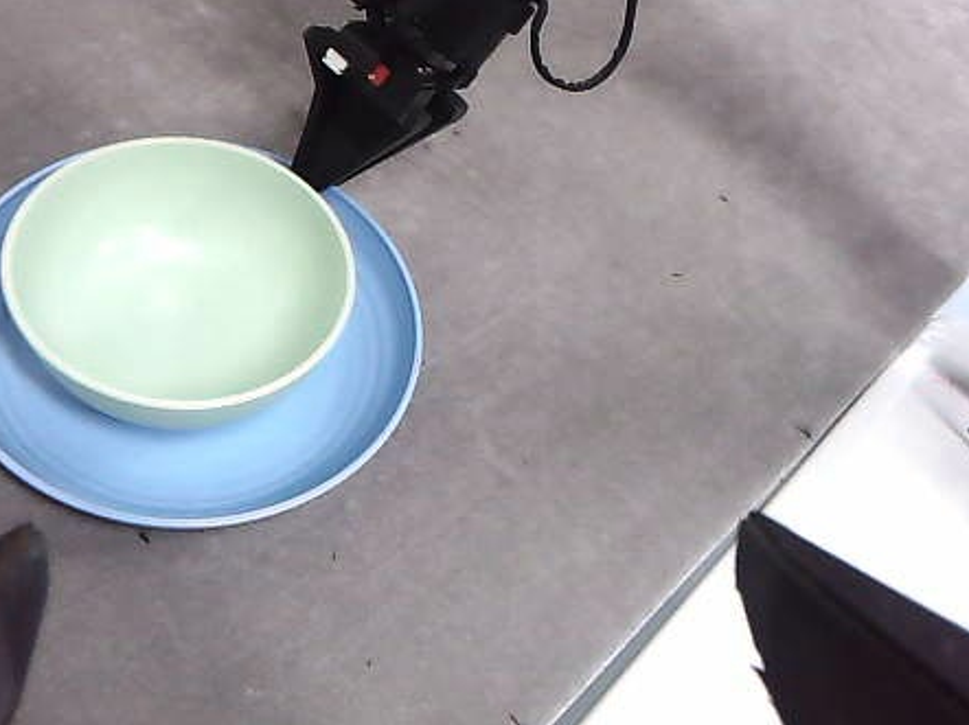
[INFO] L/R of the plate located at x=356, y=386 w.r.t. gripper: left
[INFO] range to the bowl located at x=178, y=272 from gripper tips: 35 centimeters
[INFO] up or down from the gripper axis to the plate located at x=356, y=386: down
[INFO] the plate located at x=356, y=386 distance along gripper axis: 29 centimeters
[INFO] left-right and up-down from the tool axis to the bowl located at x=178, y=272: left: 10 centimeters; down: 7 centimeters
